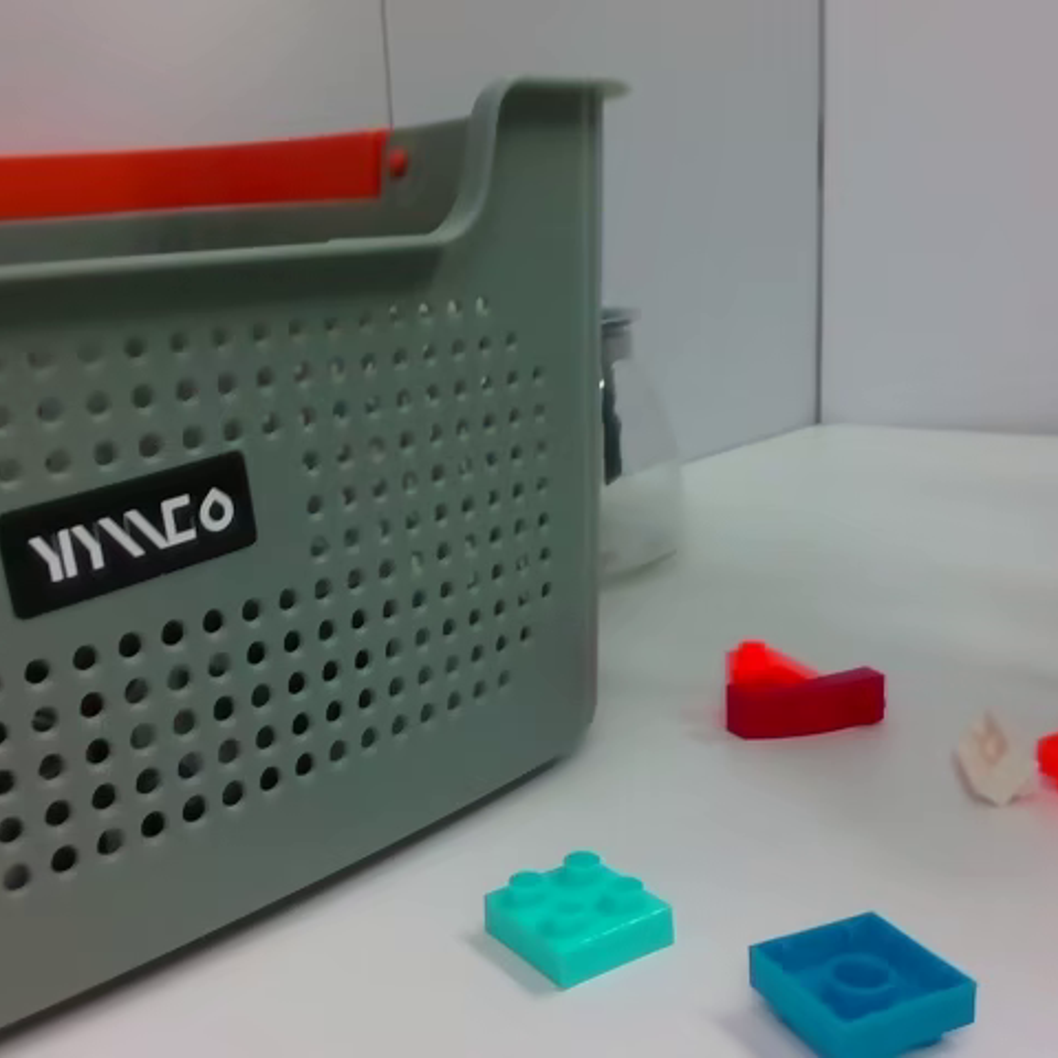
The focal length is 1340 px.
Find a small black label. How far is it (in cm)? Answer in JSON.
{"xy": [76, 549], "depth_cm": 27.2}
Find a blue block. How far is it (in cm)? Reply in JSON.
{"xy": [854, 986], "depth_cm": 27.5}
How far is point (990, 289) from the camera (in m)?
0.860
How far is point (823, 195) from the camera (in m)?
0.914
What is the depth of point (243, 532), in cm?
29.9
